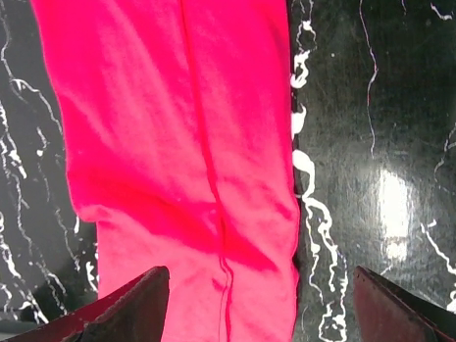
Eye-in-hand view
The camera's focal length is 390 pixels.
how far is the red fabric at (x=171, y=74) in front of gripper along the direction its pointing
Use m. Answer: Roughly 0.171 m.
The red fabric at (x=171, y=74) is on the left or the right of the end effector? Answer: Left.
